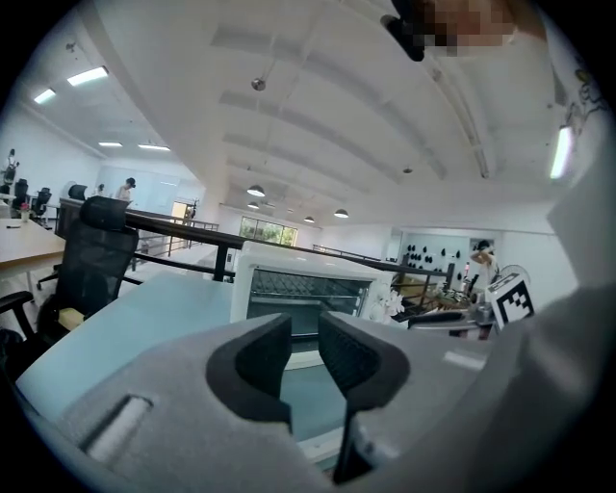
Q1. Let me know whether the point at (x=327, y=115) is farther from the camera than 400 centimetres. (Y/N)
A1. N.

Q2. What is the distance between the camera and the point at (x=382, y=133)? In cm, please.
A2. ~251.8 centimetres.

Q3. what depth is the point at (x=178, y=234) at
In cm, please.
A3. ~64.2 centimetres.

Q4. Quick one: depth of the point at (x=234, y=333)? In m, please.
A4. ~0.069 metres.

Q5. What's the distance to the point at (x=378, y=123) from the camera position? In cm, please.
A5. ~230.8 centimetres.

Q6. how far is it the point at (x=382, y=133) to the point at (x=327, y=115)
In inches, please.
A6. ~49.3 inches.

